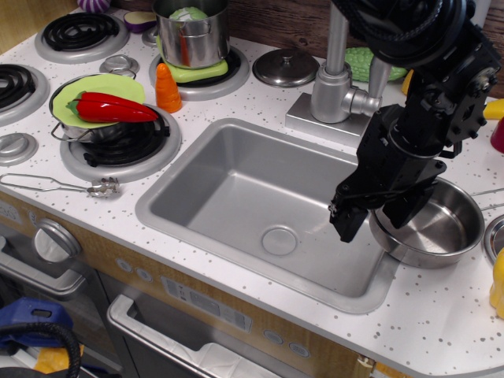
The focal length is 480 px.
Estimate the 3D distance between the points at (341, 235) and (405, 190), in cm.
6.8
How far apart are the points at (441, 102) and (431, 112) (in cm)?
1.1
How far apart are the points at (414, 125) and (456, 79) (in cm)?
6.0
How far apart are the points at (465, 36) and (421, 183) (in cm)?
16.3
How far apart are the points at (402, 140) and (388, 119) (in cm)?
2.4
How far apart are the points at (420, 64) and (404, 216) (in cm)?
19.0
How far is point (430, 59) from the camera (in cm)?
25.3
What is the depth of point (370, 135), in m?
0.368
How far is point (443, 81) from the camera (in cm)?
26.5
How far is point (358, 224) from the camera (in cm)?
38.0
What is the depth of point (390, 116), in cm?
35.3
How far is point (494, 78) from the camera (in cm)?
28.2
